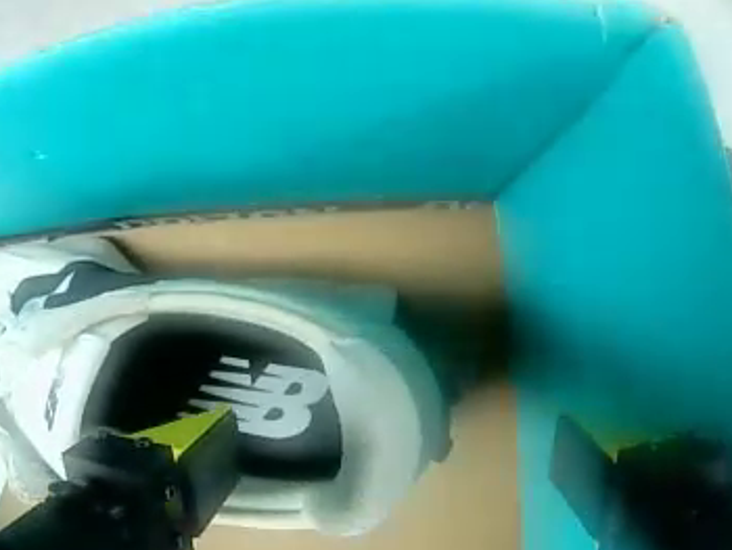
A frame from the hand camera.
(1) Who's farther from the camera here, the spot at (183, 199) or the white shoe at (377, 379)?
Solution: spot at (183, 199)
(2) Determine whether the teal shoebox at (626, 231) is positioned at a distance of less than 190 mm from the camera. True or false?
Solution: true
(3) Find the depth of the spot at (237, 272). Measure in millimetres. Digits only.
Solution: 209
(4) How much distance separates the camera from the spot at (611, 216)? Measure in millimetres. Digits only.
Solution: 110
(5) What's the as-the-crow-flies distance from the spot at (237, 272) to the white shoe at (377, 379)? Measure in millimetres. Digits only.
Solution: 132
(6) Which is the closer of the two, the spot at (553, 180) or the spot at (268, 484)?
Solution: spot at (268, 484)
